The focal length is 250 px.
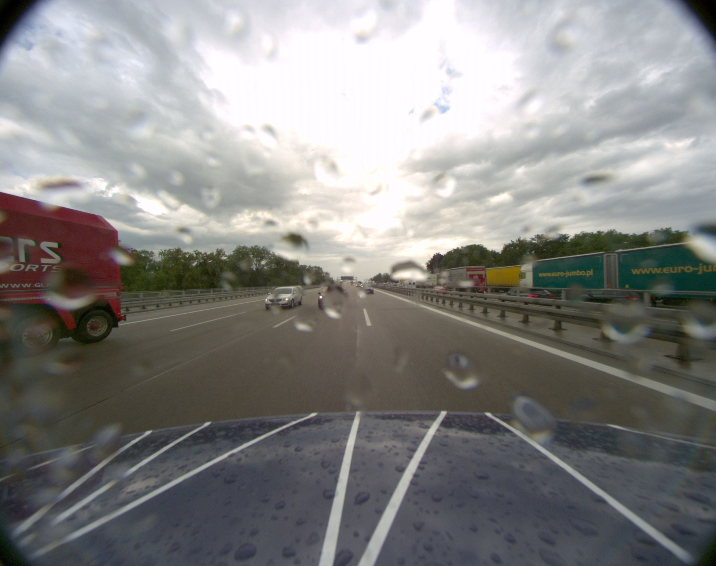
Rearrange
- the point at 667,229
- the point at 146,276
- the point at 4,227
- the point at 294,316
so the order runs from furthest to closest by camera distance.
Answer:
the point at 667,229
the point at 146,276
the point at 294,316
the point at 4,227

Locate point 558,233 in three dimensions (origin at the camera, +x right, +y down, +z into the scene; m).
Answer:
(53.64, -13.96, 67.86)

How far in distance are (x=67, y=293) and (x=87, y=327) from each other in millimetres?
1086

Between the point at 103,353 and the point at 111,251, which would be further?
the point at 111,251

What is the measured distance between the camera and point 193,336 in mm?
8708

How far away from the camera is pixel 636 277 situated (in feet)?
55.8

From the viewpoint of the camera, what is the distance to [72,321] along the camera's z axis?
6.93 metres

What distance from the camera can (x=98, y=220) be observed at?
817 centimetres

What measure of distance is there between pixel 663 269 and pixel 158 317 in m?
30.4

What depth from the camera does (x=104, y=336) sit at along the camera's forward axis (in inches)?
309

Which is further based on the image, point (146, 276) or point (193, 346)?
point (146, 276)

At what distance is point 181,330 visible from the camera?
32.8ft

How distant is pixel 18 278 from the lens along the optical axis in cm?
587

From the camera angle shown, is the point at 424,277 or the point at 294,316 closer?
the point at 294,316

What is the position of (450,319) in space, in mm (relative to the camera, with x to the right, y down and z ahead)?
(3858, 1427, 10605)

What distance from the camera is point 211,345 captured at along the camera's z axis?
284 inches

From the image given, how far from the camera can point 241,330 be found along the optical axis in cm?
955

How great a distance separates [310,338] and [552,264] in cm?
2635

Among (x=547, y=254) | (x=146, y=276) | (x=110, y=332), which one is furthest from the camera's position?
(x=547, y=254)

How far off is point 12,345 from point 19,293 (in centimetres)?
119

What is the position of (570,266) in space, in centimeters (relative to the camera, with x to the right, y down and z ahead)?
(1870, -171, 2225)

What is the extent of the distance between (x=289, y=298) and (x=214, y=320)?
190 inches

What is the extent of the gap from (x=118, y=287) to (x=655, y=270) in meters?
27.7
